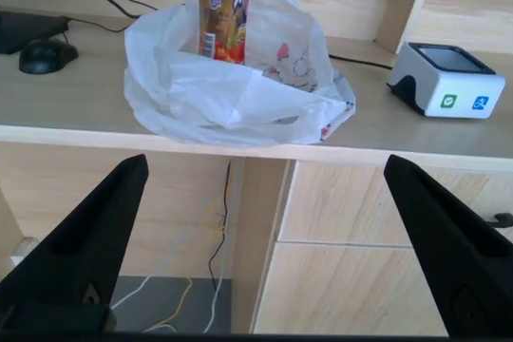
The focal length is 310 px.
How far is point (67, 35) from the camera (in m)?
0.56
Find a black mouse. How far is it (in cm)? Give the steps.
Pixel: (47, 53)
Endpoints: (20, 56), (77, 56)
Size in pixels = 77 - 20 = 57 px
Physical size ~ 7.7 cm
Depth = focal length * physical size / size in pixels = 310 * 7.7 / 57 = 41.9 cm
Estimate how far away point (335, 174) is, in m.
0.35
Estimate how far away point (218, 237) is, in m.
1.09
